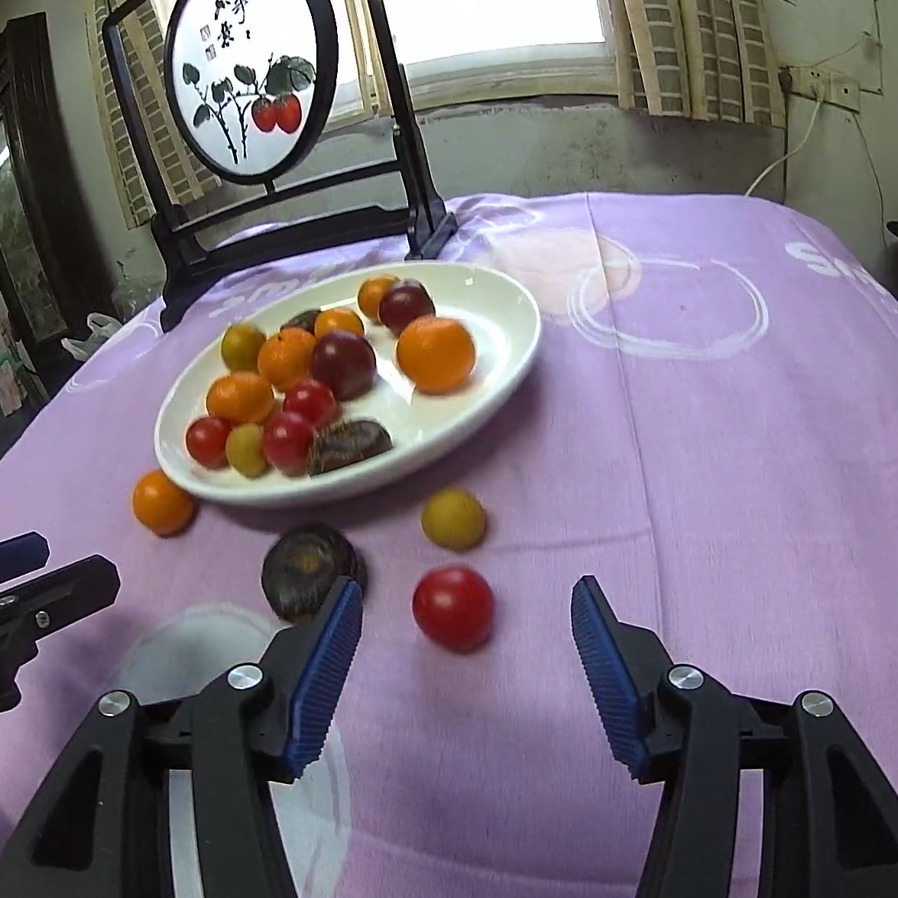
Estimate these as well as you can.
1. the small yellow fruit near (455, 517) how wide
Answer in a sentence.
The breadth of the small yellow fruit near (455, 517) is about 2.7 cm.
2. How far apart, point to point, are the white plate near (497, 310) and the small yellow fruit near (455, 517)? Reply in plain English.
Straight-line distance, the white plate near (497, 310) to the small yellow fruit near (455, 517): 17.1 cm.
3. What's the actual width across the red tomato near (455, 603)? Answer in a sentence.
From the image, the width of the red tomato near (455, 603) is estimated at 2.8 cm.
4. For this image, determine the depth of the small yellow fruit near (455, 517). Answer in a sentence.
From the viewpoint of this photo, the small yellow fruit near (455, 517) is 19.0 cm away.
5. Looking at this photo, what's the depth of the red tomato near (455, 603)? Answer in a sentence.
The red tomato near (455, 603) lies at roughly 15.6 cm from the camera.
